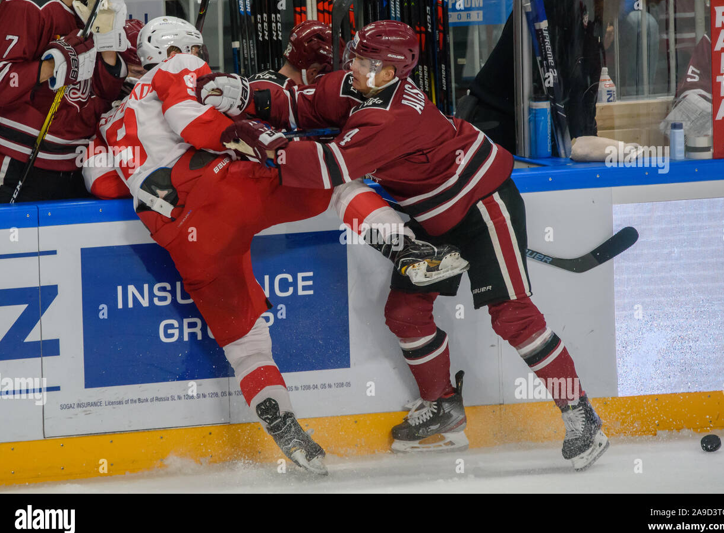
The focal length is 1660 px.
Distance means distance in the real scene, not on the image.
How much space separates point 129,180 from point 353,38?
0.81 m

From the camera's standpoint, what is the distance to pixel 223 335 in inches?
200

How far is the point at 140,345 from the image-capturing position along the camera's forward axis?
5329mm

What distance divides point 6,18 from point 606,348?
2.29 meters

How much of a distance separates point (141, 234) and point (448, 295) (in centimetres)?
100

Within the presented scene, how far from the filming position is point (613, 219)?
5639mm

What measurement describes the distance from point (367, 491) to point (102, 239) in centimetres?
115

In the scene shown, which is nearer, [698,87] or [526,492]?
[526,492]

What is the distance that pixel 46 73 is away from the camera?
17.4ft

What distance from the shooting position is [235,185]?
4.92m

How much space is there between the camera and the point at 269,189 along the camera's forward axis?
196 inches

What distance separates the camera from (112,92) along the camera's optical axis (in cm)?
575

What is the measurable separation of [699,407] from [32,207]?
93.5 inches

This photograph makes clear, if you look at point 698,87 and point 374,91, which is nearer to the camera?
point 374,91

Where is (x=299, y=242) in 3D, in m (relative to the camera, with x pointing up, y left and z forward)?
(0.08, 0.20, 5.44)

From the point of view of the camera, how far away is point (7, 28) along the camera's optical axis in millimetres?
5356

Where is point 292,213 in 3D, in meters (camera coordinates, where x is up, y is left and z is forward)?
(0.16, 0.21, 5.13)

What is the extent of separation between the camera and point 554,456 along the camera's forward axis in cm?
549

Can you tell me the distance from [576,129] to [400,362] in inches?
52.8

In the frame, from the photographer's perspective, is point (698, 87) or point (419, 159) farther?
point (698, 87)
